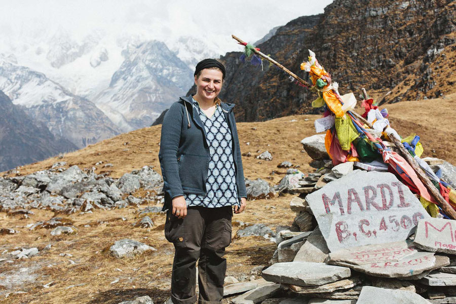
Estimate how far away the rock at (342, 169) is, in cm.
474.2
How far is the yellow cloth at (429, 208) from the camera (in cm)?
445.3
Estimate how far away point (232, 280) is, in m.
5.11
